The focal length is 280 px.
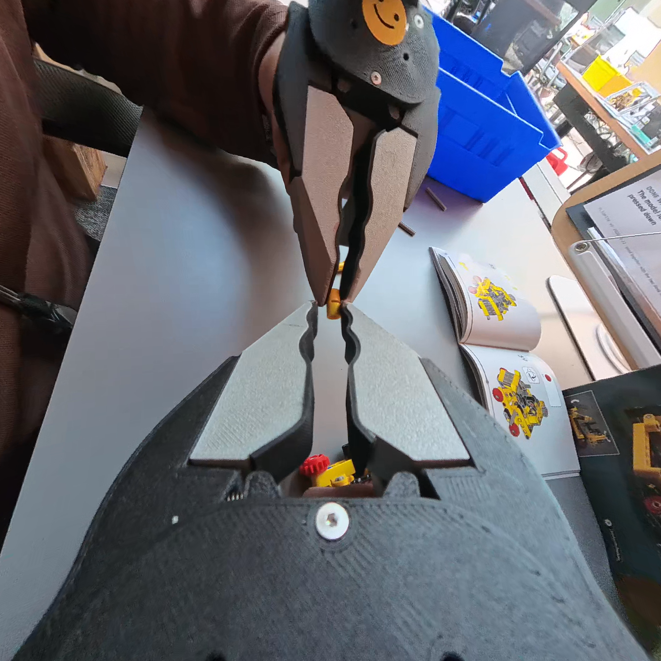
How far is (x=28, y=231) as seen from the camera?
185mm

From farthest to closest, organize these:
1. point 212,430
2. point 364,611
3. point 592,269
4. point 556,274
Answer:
1. point 556,274
2. point 592,269
3. point 212,430
4. point 364,611

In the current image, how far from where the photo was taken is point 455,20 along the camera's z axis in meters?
2.65

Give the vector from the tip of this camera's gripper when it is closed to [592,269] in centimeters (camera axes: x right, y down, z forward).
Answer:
(26.7, -4.9, 12.9)

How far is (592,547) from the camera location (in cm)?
22.0

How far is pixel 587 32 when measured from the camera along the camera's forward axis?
3104mm

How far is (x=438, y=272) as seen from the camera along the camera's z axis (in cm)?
30.1

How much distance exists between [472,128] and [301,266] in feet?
0.92

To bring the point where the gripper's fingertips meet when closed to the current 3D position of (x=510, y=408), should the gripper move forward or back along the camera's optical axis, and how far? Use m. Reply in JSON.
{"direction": "forward", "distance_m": 0.086}

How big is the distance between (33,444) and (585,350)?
0.53 metres

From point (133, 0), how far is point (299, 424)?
310mm

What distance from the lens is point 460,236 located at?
35.4cm

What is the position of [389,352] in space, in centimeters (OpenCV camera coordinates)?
(2.1, 0.8, 9.8)

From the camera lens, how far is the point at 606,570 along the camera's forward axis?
0.705ft

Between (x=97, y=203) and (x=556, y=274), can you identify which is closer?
(x=556, y=274)

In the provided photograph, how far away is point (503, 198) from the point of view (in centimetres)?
46.0

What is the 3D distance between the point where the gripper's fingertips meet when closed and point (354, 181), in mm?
82

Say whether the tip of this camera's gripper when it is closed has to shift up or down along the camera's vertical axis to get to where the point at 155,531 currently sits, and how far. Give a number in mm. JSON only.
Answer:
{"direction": "down", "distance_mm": 51}

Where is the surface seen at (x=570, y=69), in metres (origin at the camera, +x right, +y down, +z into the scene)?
(1.432, -1.559, 1.656)

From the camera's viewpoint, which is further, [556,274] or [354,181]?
[556,274]

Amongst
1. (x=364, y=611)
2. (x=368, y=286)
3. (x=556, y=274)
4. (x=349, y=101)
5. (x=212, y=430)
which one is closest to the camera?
(x=364, y=611)

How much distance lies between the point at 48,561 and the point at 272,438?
0.13 m

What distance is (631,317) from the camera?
0.26 meters

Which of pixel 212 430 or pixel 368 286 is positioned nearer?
pixel 212 430

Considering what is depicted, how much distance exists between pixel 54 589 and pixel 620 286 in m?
0.46

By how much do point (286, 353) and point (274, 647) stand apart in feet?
0.23

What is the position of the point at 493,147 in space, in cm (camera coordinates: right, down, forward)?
(20.2, -22.6, 34.2)
